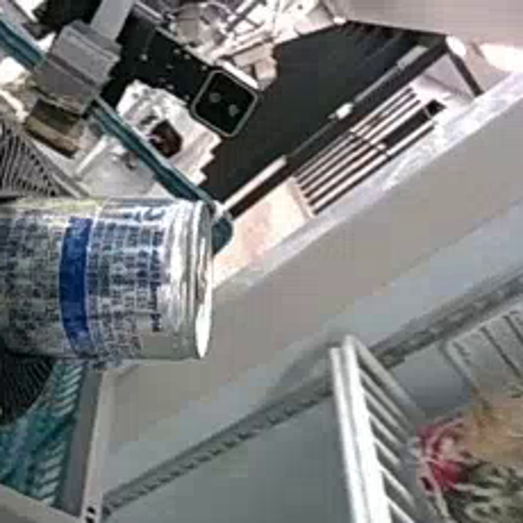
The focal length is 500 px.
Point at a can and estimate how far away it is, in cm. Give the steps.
Location: (44, 278)
Edges: (5, 352), (7, 202)
Size in the image = √((7 - 5)² + (352 - 202)²) = 150 px
Actual size ≈ 4.6 cm
Depth = focal length × actual size / size in the image = 500 × 4.6 / 150 = 15.3 cm
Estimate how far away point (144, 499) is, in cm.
39.7
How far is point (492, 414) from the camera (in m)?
0.23
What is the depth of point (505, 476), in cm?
20.9
